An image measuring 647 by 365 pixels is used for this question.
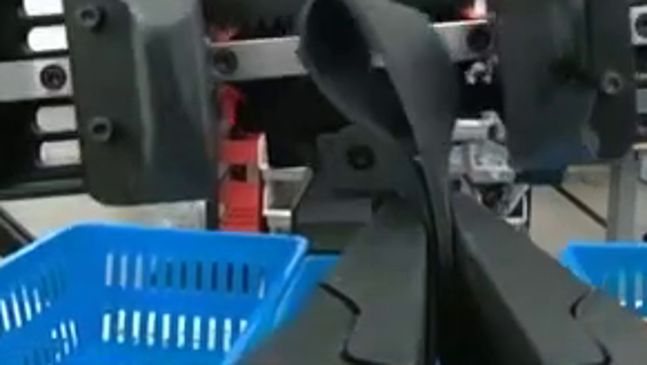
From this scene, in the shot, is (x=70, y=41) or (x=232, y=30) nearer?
(x=70, y=41)

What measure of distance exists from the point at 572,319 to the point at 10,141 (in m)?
0.146

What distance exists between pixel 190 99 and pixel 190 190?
0.067 ft

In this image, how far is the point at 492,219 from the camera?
0.095 m

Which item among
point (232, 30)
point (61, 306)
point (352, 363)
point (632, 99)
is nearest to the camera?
point (352, 363)

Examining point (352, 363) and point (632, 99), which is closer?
point (352, 363)

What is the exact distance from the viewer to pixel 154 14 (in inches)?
5.91

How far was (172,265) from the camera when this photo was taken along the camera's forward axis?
331mm

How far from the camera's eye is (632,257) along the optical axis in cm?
30.1

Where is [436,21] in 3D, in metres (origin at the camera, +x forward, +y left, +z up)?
(0.178, -0.029, 0.041)

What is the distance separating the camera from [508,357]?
0.070 metres

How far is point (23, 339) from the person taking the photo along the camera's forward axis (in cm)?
28.3

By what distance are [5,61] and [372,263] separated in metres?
0.127

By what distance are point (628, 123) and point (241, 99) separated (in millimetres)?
93

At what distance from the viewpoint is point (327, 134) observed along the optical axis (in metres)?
0.189

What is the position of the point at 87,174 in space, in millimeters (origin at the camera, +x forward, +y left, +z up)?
(161, 52, 2)

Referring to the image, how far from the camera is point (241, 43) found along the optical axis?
173 mm
